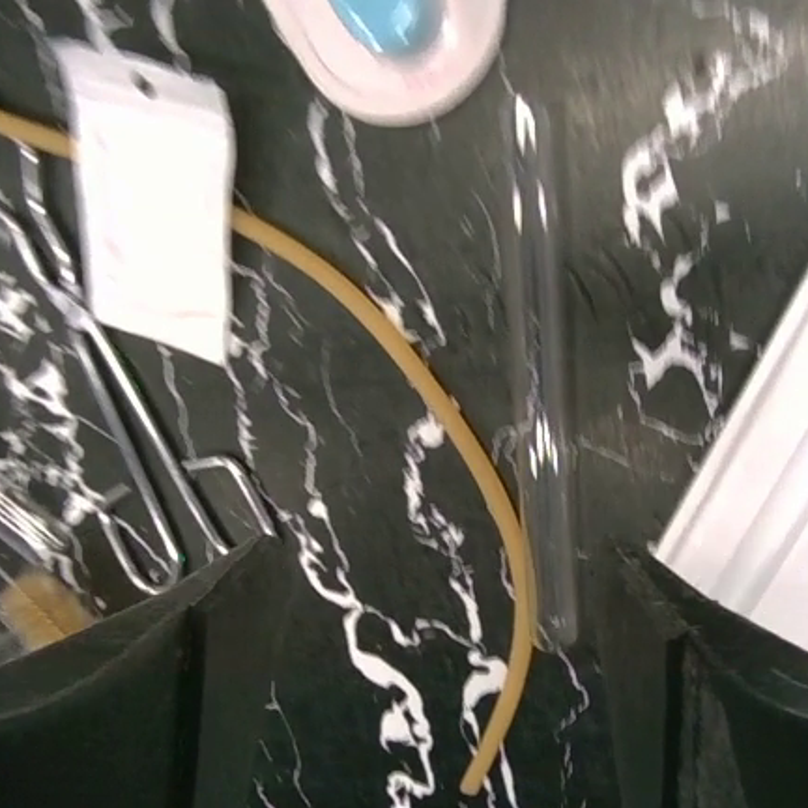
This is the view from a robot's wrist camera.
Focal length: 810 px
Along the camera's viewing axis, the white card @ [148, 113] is 257 mm out.
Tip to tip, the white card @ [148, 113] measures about 97 mm.
